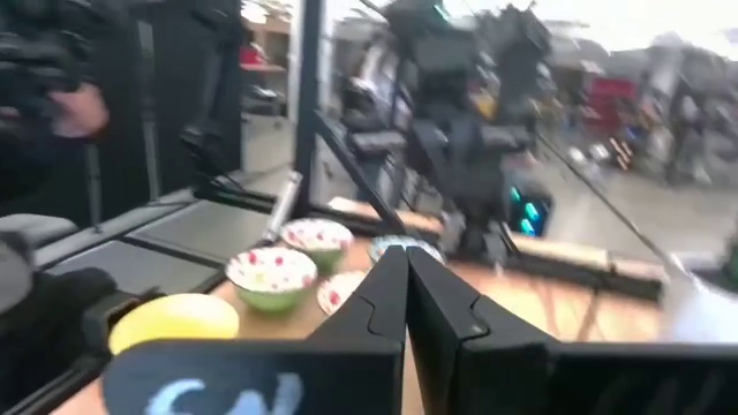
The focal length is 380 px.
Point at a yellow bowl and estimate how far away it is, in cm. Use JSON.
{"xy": [180, 316], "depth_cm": 43.4}
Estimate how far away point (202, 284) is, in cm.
55.6
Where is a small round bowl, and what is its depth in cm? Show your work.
Pixel: (272, 272)
Opposite edges: (230, 279), (315, 279)
Apparent span = 315 - 230 = 85 px
True span ~ 11.5 cm
Depth = focal length * true span / apparent span = 380 * 11.5 / 85 = 51.4 cm
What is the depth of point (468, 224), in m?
0.705
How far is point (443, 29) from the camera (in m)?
0.374
